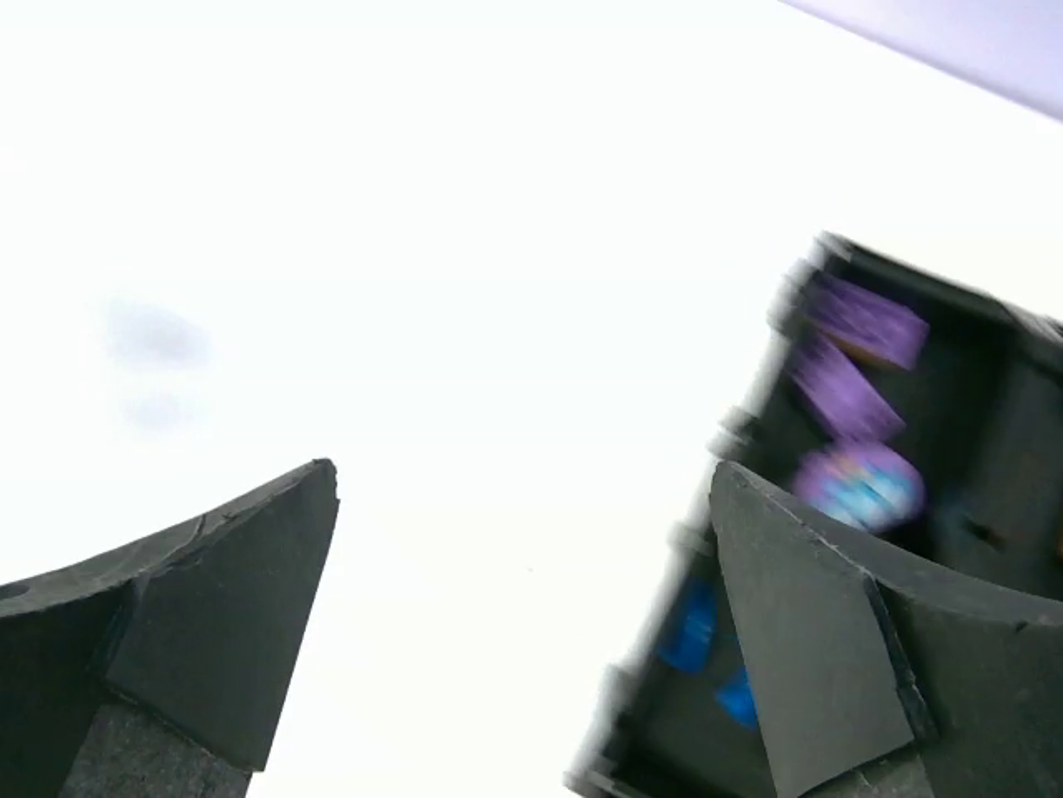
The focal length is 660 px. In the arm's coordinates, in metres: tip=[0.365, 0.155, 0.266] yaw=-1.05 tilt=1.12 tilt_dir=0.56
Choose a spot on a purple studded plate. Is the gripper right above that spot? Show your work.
Purple studded plate: pixel (851, 408)
Spot straight below the gripper: (576, 528)
Gap right in the picture ≈ 0.161 m
Gap up in the picture ≈ 0.068 m
Picture right, in the arm's axes = (cos(yaw), sin(yaw)) = (cos(-1.05), sin(-1.05)) = (0.498, -0.867)
Picture up, in the arm's axes = (-sin(yaw), cos(yaw)) = (0.867, 0.498)
Move = gap right × picture right + gap up × picture up = 0.161 × (0.498, -0.867) + 0.068 × (0.867, 0.498) = (0.139, -0.106) m
New position = tip + move = (0.365, 0.155) + (0.139, -0.106) = (0.504, 0.049) m
Length of the move = √(0.139² + (-0.106)²) = 0.175 m
Lined up (within 0.02 m)? 0.175 ≥ 0.02, so no
